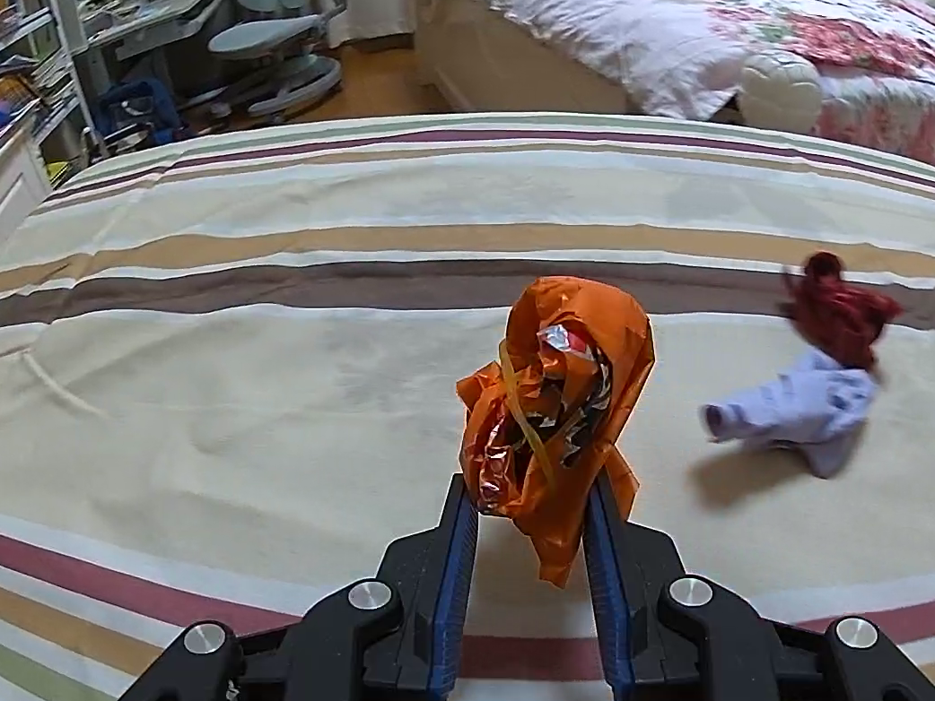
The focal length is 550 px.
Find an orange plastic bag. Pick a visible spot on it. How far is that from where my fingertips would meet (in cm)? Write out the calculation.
Where the fingertips would meet: at (526, 498), depth ≈ 13.1 cm
Orange plastic bag: at (547, 409), depth ≈ 9.9 cm
Forward = object depth - fingertip depth = 9.9 - 13.1 = -3.2 cm
Right of the fingertips ≈ 0.4 cm
Down from the fingertips ≈ -2.5 cm
Total distance = √(forward² + right² + down²) = √((-3.2)² + 0.4² + (-2.5)²) = 4.1 cm
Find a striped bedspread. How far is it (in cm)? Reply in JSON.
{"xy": [188, 401], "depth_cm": 17.9}
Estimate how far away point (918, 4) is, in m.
1.22
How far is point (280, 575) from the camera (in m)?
0.14
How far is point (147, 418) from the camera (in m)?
0.17
